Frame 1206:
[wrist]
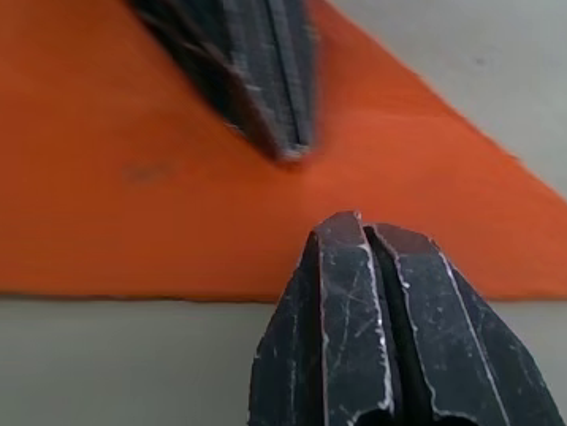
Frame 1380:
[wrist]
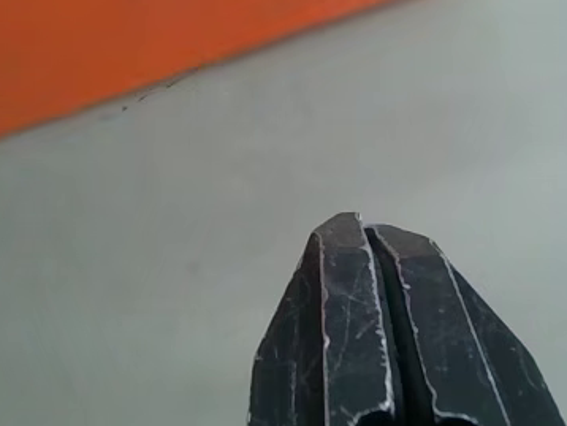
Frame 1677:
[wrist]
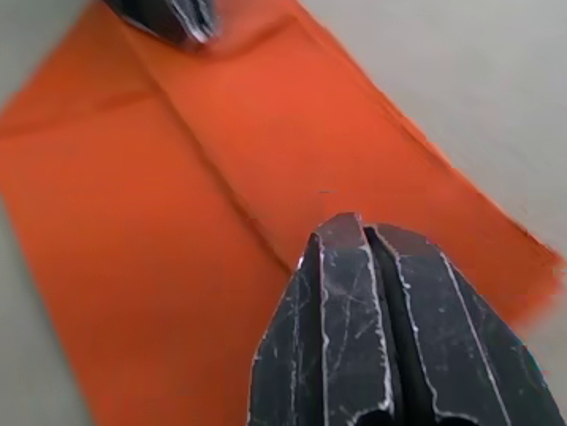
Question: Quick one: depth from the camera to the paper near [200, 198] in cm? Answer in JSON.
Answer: {"value_cm": 11.4}

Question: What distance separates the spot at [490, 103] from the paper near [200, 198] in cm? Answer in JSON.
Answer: {"value_cm": 6.2}

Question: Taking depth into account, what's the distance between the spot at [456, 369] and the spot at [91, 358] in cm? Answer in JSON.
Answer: {"value_cm": 5.9}

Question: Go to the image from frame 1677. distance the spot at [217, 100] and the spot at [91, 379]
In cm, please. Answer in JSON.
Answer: {"value_cm": 5.6}

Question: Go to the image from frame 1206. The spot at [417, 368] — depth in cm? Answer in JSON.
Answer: {"value_cm": 6.2}

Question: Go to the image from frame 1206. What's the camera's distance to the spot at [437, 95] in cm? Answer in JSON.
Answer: {"value_cm": 13.1}

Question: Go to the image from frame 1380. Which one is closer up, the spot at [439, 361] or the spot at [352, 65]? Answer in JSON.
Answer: {"value": "spot at [439, 361]"}

